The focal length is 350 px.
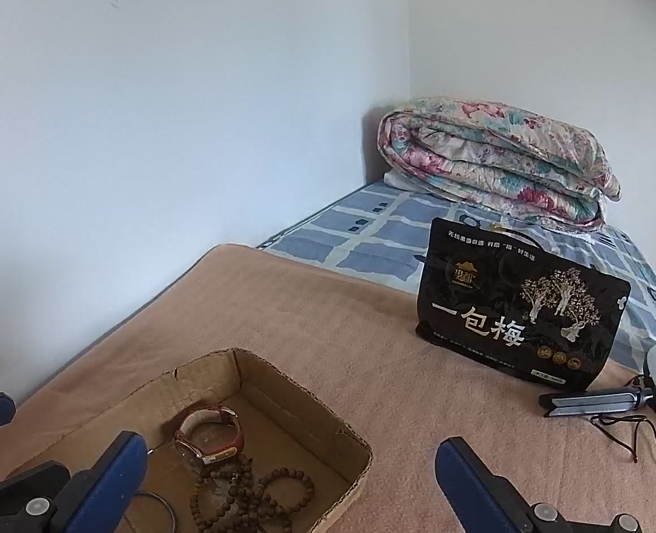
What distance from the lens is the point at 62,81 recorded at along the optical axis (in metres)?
0.269

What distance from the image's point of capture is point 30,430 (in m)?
0.239

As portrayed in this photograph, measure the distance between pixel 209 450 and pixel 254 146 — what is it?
0.520 m

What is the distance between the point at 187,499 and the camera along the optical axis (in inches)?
8.30

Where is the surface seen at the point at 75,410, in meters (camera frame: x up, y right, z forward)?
(-0.143, -0.268, 0.274)

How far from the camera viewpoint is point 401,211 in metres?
0.868

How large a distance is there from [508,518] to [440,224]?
0.321m

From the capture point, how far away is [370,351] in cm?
38.6

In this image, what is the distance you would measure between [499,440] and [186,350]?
1.167 ft

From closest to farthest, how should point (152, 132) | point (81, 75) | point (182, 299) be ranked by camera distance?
point (81, 75) → point (152, 132) → point (182, 299)

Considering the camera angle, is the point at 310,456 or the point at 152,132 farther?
the point at 152,132

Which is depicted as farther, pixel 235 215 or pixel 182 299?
pixel 235 215

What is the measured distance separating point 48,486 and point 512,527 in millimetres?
162

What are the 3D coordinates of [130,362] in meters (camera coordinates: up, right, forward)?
(-0.105, -0.231, 0.349)

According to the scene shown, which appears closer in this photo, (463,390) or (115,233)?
(463,390)

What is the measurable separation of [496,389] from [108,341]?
47.5 centimetres

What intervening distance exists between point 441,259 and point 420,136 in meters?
0.707

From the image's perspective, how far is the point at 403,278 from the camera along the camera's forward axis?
54.7cm

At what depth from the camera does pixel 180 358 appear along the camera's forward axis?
362mm

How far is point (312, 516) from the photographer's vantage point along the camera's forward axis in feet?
0.681

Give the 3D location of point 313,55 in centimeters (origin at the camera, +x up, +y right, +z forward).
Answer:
(48.5, -1.8, 69.2)

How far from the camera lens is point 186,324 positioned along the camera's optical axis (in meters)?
0.417

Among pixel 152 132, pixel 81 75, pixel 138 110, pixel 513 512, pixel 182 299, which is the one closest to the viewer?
pixel 513 512
